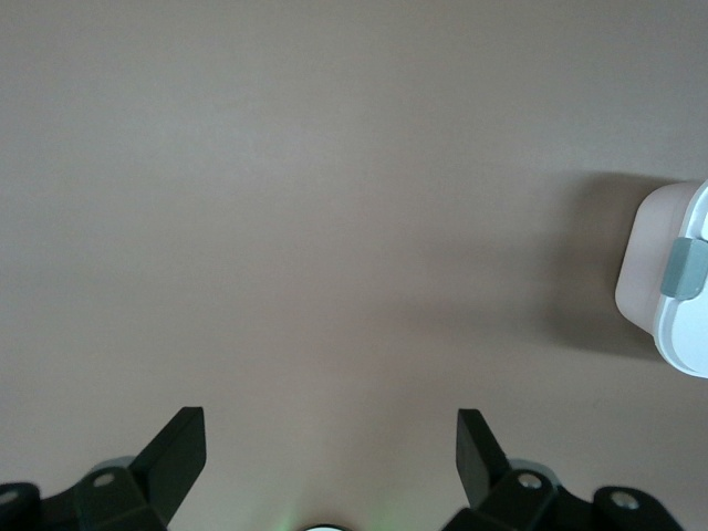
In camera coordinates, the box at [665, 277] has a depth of four hundred sixty-three millimetres.
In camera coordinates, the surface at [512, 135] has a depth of five hundred seventy-eight millimetres.
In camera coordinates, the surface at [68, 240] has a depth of six hundred twenty-five millimetres.
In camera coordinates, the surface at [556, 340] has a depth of six hundred thirty-one millimetres.
